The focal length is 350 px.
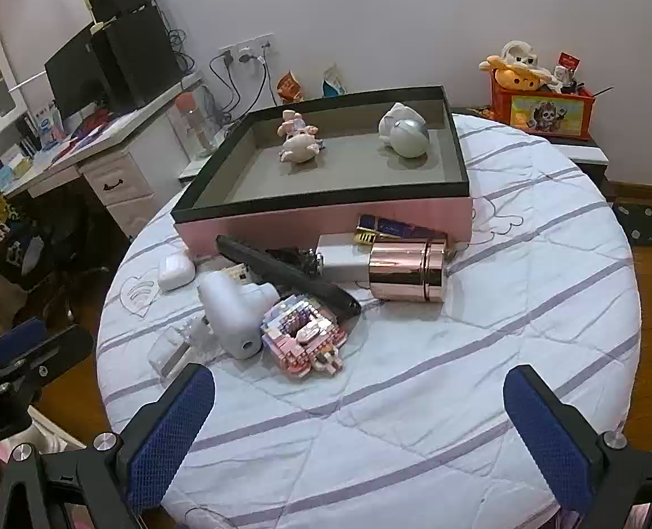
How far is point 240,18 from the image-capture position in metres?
1.055

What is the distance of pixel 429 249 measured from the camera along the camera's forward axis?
0.231 m

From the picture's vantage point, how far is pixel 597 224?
0.249m

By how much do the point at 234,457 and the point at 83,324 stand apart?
1.754 m

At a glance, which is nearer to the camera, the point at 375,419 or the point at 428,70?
the point at 375,419

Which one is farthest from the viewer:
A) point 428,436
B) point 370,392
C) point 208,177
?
point 208,177

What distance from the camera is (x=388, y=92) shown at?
0.415m

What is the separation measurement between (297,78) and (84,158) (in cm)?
86.3

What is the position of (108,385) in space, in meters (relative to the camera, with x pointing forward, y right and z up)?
(0.269, -0.211, -0.113)

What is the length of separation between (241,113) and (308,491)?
147.1 cm

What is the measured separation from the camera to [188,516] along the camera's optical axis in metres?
0.180

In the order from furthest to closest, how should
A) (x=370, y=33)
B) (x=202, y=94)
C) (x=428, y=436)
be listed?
1. (x=202, y=94)
2. (x=370, y=33)
3. (x=428, y=436)

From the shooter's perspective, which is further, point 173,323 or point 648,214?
point 648,214

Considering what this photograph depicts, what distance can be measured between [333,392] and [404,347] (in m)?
0.057

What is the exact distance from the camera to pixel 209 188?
38.8 cm

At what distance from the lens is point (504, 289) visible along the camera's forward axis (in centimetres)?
23.6

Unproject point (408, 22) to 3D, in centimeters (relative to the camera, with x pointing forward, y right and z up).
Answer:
(96.0, 26.3, 83.9)

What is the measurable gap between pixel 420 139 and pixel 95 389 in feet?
4.964

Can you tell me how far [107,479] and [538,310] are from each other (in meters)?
0.259

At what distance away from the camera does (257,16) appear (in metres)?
1.041

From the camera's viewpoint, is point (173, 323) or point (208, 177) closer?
point (173, 323)

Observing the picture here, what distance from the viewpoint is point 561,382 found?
0.573ft

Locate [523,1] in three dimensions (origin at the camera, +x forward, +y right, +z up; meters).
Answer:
(0.767, 0.634, 0.897)
